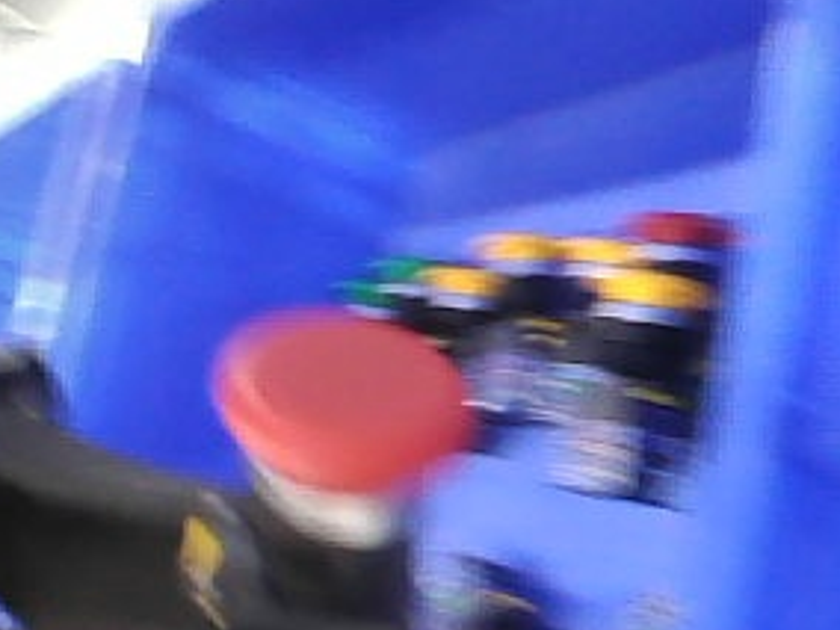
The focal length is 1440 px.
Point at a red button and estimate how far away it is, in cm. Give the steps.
Position in the image: (338, 403)
Edges: (220, 402), (465, 402)
Span in the image = 465 - 220 = 245 px
Real span: about 3.6 cm
Depth = focal length * real span / span in the image = 1440 * 3.6 / 245 = 21.2 cm
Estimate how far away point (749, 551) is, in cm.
27.3
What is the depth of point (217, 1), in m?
0.61
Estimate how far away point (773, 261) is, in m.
0.28
